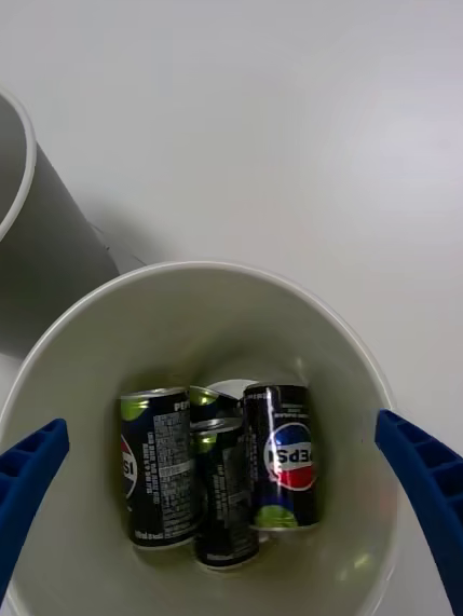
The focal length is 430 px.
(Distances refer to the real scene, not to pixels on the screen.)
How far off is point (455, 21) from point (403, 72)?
10.8 cm

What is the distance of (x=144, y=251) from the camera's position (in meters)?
0.50

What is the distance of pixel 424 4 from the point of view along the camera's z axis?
0.57 metres

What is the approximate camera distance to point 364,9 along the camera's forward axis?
0.58 meters

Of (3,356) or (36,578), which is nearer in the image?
(36,578)

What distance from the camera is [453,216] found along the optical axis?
1.500 ft

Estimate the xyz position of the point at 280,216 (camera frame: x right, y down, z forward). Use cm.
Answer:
(5.5, -10.5, 48.6)

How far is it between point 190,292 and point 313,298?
8.3 cm

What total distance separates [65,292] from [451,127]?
1.528ft

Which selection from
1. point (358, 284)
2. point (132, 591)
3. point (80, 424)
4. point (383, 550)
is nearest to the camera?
point (383, 550)

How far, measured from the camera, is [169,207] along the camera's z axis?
1.674 ft

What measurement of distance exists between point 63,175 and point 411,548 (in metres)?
0.57

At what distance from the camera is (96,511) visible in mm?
284

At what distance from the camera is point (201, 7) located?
0.63 metres

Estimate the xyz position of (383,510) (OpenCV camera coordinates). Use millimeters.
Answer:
(73, 98, 205)

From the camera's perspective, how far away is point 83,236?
37.7 cm

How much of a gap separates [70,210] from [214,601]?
304 millimetres

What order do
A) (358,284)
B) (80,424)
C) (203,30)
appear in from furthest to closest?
1. (203,30)
2. (358,284)
3. (80,424)

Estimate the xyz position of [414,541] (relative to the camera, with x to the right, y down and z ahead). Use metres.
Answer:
(0.157, 0.200, 0.364)

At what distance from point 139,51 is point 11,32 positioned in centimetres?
23.7

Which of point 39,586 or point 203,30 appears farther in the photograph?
point 203,30

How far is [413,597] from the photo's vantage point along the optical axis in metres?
0.35

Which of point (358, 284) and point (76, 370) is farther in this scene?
point (358, 284)
